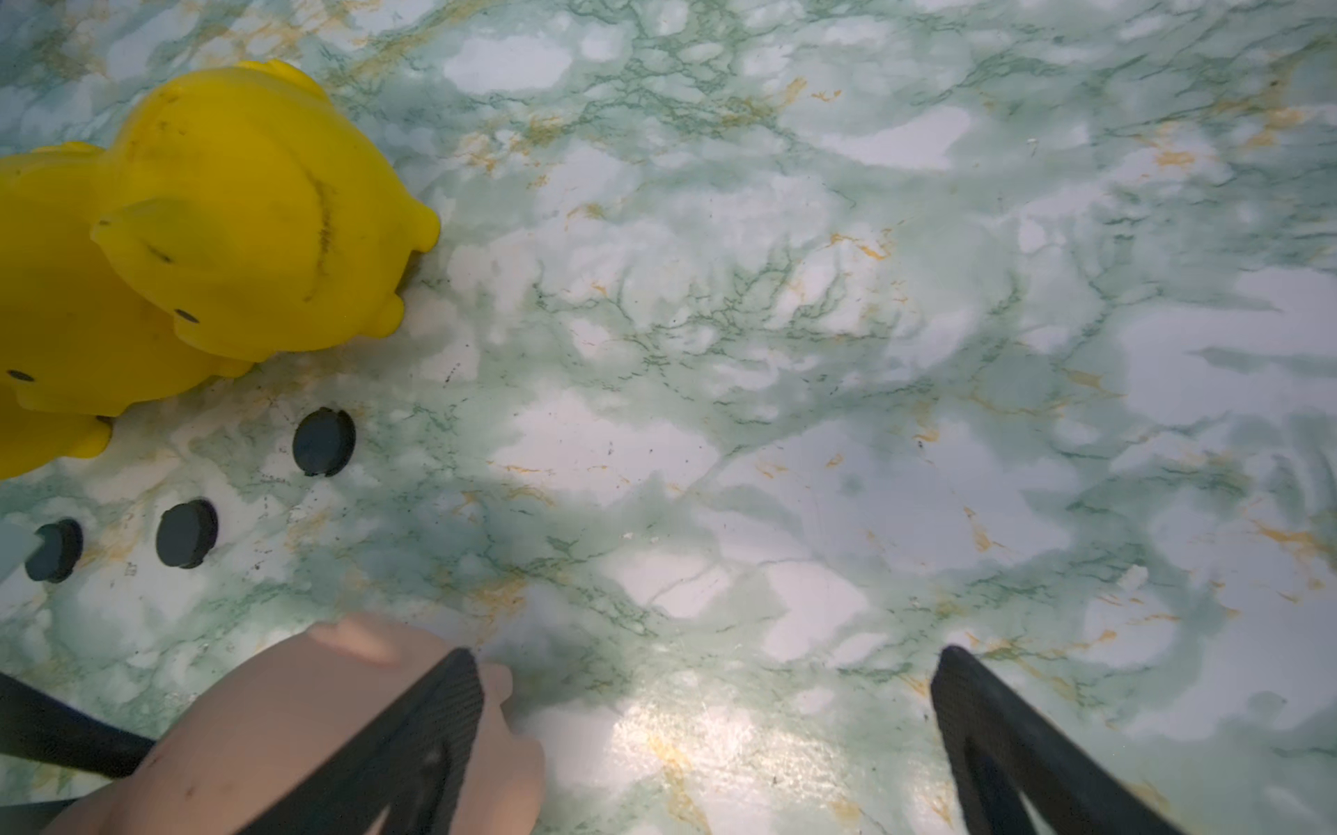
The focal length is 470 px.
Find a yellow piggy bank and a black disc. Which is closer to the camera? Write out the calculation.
Yellow piggy bank: at (262, 224), depth ≈ 18.6 cm
Black disc: at (327, 433), depth ≈ 25.0 cm
Compare the depths: 18.6 < 25.0
Closer: yellow piggy bank
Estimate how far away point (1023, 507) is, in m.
0.184
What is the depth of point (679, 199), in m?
0.238
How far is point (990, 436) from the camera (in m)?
0.190
